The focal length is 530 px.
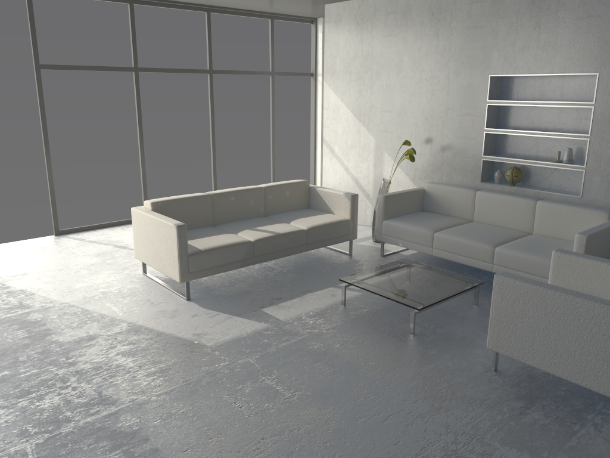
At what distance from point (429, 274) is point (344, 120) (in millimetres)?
2821

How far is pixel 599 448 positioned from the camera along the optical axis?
7.71ft

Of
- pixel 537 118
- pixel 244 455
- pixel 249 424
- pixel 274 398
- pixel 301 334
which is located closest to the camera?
pixel 244 455

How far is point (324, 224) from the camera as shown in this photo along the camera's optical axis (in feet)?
15.6

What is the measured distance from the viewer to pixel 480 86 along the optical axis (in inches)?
192

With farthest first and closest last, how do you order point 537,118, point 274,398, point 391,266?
1. point 537,118
2. point 391,266
3. point 274,398

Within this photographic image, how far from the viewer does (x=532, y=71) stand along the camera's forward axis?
14.7ft

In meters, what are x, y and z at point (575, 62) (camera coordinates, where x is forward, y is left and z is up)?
(4.21, -2.16, 1.33)

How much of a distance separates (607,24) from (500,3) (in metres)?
0.94

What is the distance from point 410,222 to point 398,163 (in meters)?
0.79

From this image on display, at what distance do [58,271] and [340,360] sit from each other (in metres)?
2.81

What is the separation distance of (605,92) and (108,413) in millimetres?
4111

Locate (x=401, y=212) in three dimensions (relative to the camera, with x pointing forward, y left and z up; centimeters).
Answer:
(507, -92, 16)

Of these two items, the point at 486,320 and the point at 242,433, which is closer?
the point at 242,433

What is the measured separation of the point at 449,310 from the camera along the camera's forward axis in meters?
3.82

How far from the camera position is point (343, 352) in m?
3.19

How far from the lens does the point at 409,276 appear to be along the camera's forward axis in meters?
3.95

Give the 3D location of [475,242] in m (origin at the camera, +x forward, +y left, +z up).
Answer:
(4.22, -1.36, -0.11)

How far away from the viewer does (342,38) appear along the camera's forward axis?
6.06m

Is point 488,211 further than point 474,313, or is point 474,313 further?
point 488,211

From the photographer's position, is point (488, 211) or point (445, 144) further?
point (445, 144)

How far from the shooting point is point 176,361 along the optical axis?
3.08 metres

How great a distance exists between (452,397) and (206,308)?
1861 mm
